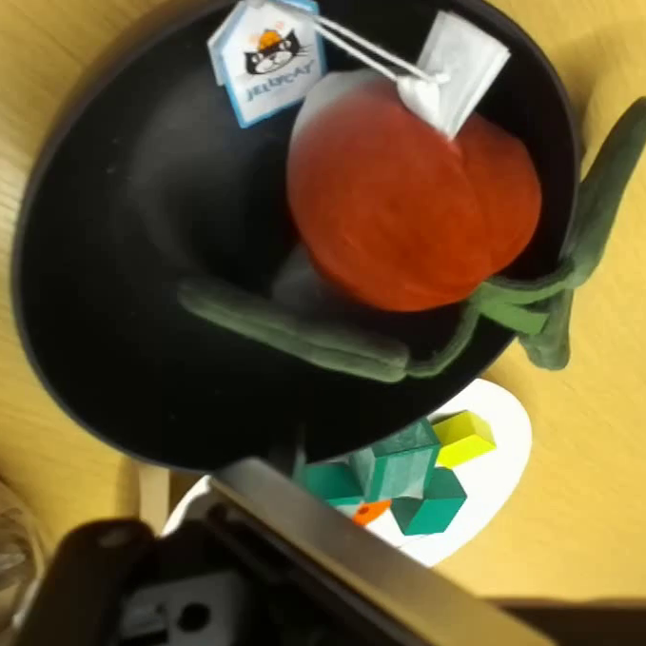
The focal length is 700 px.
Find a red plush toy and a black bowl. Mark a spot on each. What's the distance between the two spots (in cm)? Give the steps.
Red plush toy: pixel (417, 203), depth: about 20.0 cm
Black bowl: pixel (154, 207), depth: about 23.7 cm
Offset in the image plane: about 8.6 cm
Depth offset = 23.7 - 20.0 = 3.7 cm
Straight-line distance = sqrt(offset in the image plane^2 + depth offset^2) = sqrt(8.6^2 + 3.7^2) = 9.4 cm
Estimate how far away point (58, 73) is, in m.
0.204
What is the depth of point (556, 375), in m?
0.399
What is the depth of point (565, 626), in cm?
9.0
